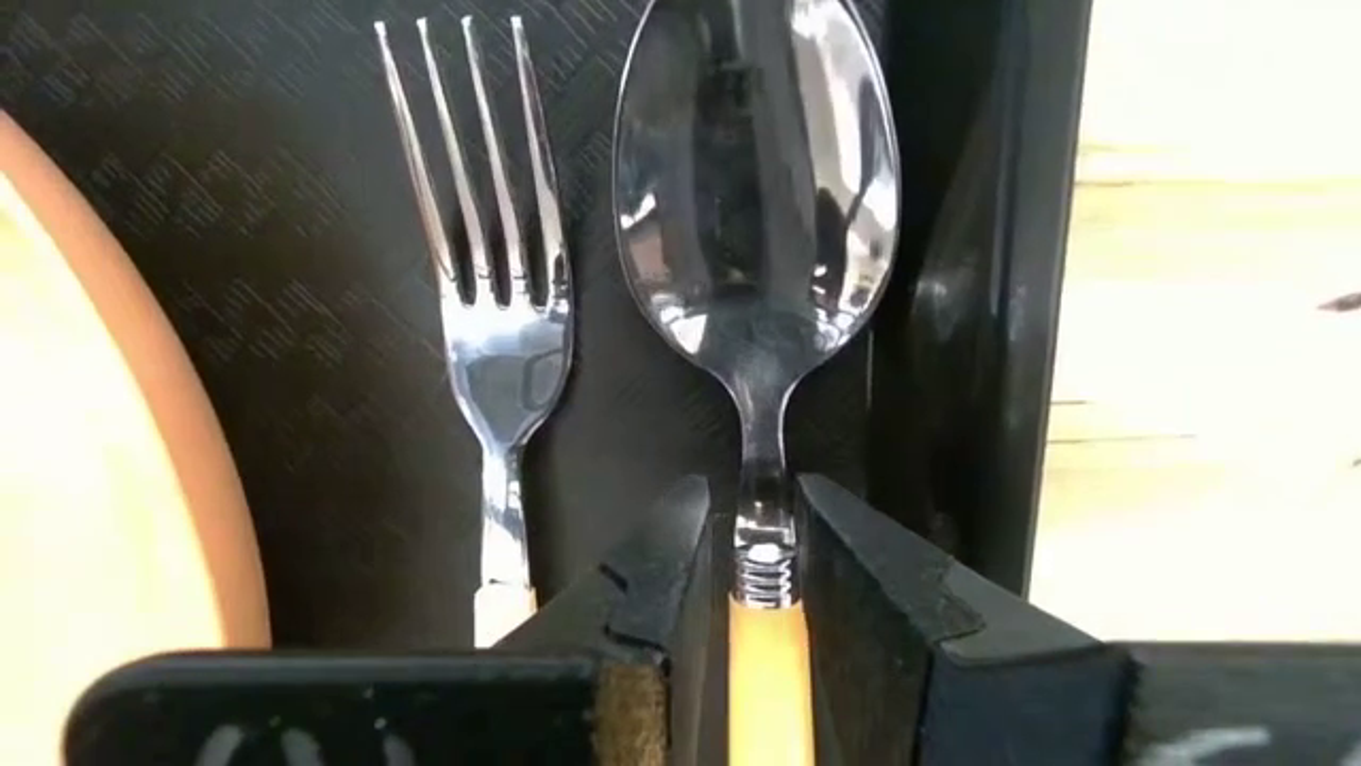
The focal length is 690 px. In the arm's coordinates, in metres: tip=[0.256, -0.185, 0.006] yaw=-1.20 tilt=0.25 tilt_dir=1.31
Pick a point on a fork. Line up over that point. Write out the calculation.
Fork: pixel (509, 367)
Spot straight below the gripper: (762, 499)
Gap right in the picture: about -0.047 m
Gap up in the picture: about 0.018 m
Picture right, in the arm's axes = (cos(yaw), sin(yaw)) = (cos(-1.20), sin(-1.20)) = (0.362, -0.932)
Picture up, in the arm's axes = (-sin(yaw), cos(yaw)) = (0.932, 0.362)
Move = gap right * picture right + gap up * picture up = -0.047 * (0.362, -0.932) + 0.018 * (0.932, 0.362) = (0.000, 0.050) m
Goal = tip + move = (0.256, -0.185) + (0.000, 0.050) = (0.256, -0.135) m
Distance to move = sqrt(0.000^2 + 0.050^2) = 0.050 m
Lined up before moving (within 0.02 m)? 0.050 >= 0.02, so no
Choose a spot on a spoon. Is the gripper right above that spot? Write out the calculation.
Spoon: pixel (758, 192)
Spot straight below the gripper: (762, 499)
Gap right in the picture: about -0.002 m
Gap up in the picture: about 0.047 m
Picture right, in the arm's axes = (cos(yaw), sin(yaw)) = (cos(-1.20), sin(-1.20)) = (0.362, -0.932)
Picture up, in the arm's axes = (-sin(yaw), cos(yaw)) = (0.932, 0.362)
Move = gap right * picture right + gap up * picture up = -0.002 * (0.362, -0.932) + 0.047 * (0.932, 0.362) = (0.043, 0.019) m
Goal = tip + move = (0.256, -0.185) + (0.043, 0.019) = (0.299, -0.166) m
Distance to move = sqrt(0.043^2 + 0.019^2) = 0.047 m
Lined up (within 0.02 m)? 0.047 >= 0.02, so no
